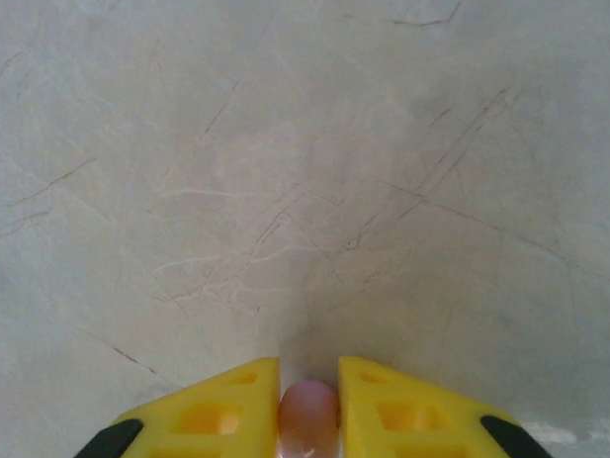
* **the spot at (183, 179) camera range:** 10 centimetres
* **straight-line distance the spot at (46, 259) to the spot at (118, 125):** 6 centimetres
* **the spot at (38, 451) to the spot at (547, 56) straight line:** 21 centimetres
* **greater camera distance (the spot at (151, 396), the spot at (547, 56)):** The spot at (151, 396)
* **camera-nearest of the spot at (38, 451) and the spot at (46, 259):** The spot at (46, 259)
